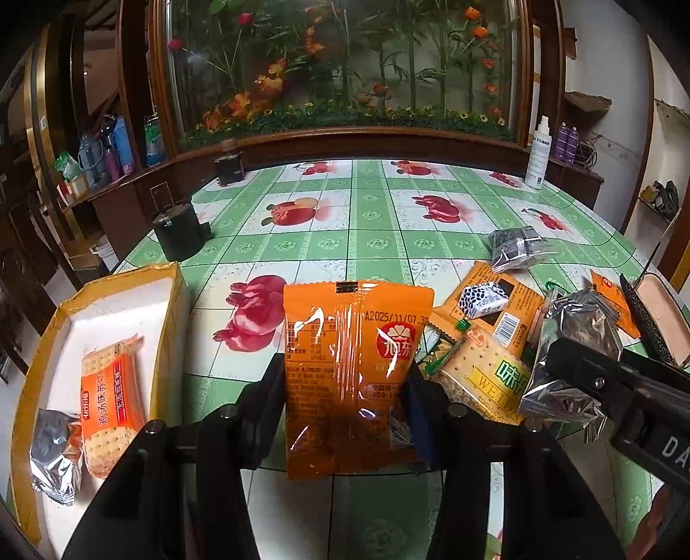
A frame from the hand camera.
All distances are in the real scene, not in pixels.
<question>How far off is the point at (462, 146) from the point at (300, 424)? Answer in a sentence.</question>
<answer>As the crow flies, the point at (300, 424) to the point at (462, 146) is 52.4 inches.</answer>
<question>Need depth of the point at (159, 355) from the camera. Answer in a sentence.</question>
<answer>In camera coordinates, the point at (159, 355) has a depth of 5.1 inches.</answer>
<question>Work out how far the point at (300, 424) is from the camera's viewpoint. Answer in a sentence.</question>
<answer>The z-distance from the camera to the point at (300, 424) is 3.9 inches.</answer>
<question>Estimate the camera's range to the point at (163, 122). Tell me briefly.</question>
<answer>The scene depth at the point at (163, 122) is 35.1 inches.</answer>
